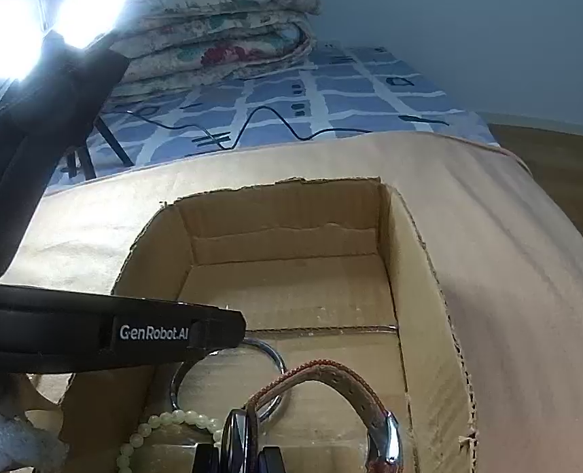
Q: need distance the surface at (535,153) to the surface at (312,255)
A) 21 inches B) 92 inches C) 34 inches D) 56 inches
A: D
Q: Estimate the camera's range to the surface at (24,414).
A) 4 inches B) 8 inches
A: A
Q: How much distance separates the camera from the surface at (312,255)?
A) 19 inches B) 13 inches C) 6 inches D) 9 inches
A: B
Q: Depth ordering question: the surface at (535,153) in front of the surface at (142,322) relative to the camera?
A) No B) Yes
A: A
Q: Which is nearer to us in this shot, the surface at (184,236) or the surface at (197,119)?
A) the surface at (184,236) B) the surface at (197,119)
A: A
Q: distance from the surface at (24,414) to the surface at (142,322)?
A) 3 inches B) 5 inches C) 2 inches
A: C
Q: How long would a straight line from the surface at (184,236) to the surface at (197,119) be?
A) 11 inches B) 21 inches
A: B
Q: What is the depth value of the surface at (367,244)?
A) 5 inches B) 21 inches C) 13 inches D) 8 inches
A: C
